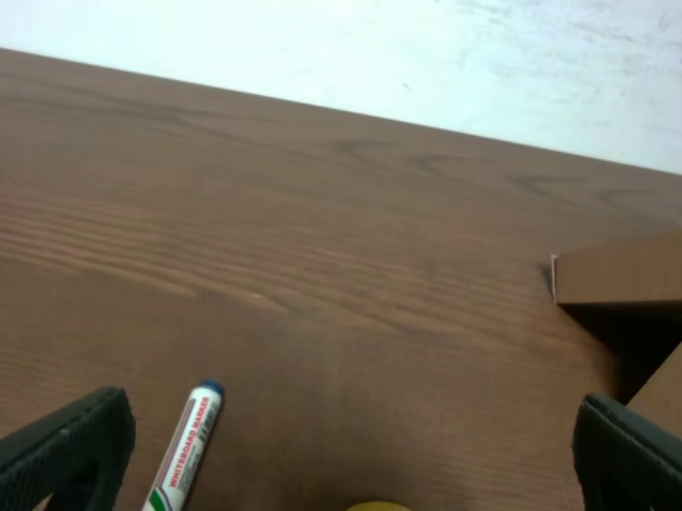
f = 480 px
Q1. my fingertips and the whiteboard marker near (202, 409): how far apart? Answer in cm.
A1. 16

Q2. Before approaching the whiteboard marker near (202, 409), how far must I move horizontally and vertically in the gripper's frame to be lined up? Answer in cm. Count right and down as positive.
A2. (-7, 10)

